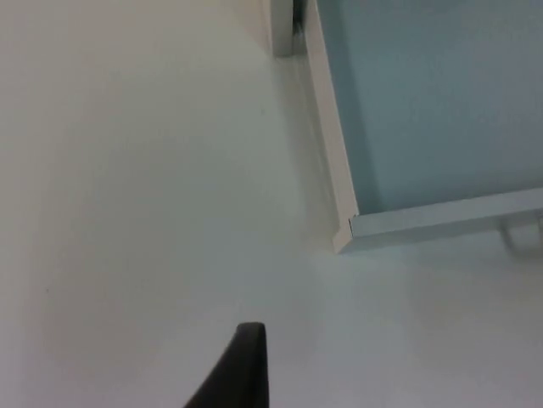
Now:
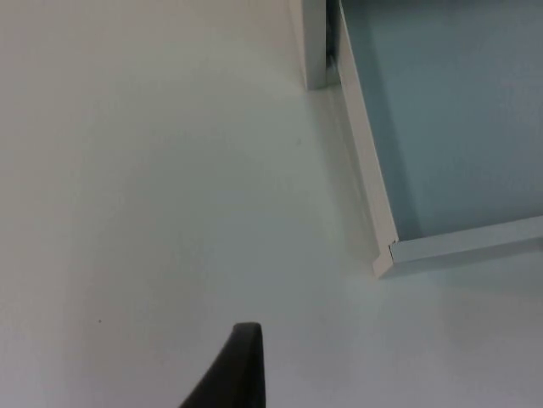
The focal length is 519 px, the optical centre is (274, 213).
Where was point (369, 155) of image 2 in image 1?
[333, 127]
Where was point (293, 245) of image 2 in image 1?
[253, 217]
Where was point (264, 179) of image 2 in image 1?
[225, 149]
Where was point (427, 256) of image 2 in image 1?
[386, 231]
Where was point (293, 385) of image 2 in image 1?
hidden
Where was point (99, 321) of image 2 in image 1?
[48, 291]
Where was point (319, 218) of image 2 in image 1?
[281, 191]
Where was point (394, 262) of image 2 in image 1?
[354, 236]
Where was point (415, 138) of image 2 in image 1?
[380, 112]
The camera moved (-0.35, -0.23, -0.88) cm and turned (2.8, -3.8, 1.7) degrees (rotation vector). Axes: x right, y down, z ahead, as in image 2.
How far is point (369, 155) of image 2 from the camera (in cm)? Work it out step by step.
Same point in image 1: (333, 127)
Lens distortion: small
Without the rotation = (333, 127) rotated by (-2.8, 3.8, -1.7) degrees = (365, 150)
Parallax in y = 150 − 155 = -5 px, too small to triangulate
Depth by eye ≈ 34.4 cm
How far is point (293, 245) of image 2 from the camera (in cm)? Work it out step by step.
Same point in image 1: (253, 217)
Lens distortion: small
Without the rotation = (253, 217) rotated by (-2.8, 3.8, -1.7) degrees = (288, 243)
Parallax in x = 288 − 293 = -5 px, too small to triangulate
Depth by eye ≈ 36.6 cm
